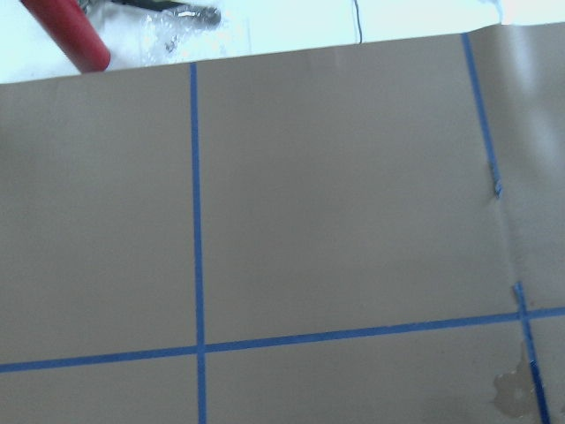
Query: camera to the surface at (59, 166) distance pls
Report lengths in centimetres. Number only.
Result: 57.3
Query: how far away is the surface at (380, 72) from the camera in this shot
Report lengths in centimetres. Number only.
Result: 59.1
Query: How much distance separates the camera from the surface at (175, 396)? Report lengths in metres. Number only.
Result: 0.497
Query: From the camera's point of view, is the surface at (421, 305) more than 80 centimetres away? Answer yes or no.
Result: no
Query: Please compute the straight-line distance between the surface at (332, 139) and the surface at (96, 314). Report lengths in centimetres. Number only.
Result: 38.8
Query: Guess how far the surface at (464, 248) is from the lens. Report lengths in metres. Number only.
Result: 0.528
